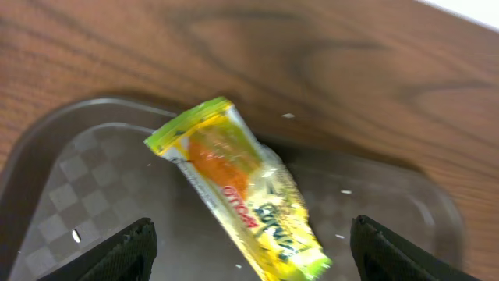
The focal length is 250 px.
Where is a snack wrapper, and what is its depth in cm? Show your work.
Location: (236, 172)
Opposite edges: (218, 219), (282, 164)
Size in the image = √((282 - 218)² + (219 - 164)²) = 84 px
Physical size ≈ 5.4 cm
Distance = focal length × physical size / size in the image = 250 × 5.4 / 84 = 16.1 cm
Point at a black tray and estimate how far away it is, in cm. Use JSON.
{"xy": [87, 182], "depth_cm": 15.3}
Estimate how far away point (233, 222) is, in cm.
15.7
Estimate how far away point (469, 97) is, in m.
0.241
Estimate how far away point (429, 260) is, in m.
0.062
